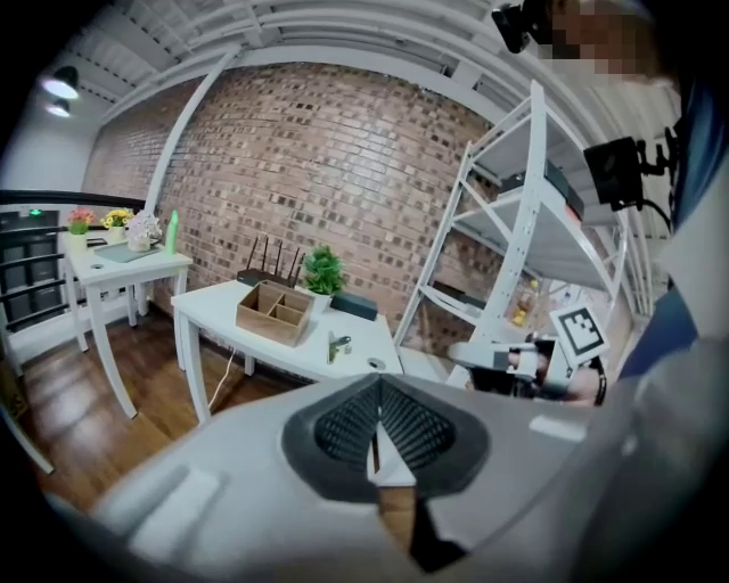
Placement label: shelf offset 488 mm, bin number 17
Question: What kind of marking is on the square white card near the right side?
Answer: It has a blocky black-and-white square marker, like a fiducial tag.

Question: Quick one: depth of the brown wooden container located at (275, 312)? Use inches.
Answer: Close to 18.6 inches.

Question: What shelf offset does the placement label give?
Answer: The label gives a shelf offset of 488 mm.

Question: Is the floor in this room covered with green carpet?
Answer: No, the floor is dark brown wood.

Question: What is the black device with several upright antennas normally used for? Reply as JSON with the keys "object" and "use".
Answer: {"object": "wireless router", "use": "providing a Wi-Fi network connection"}

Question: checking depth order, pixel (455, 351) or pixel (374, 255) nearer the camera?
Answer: Looks like pixel (455, 351).

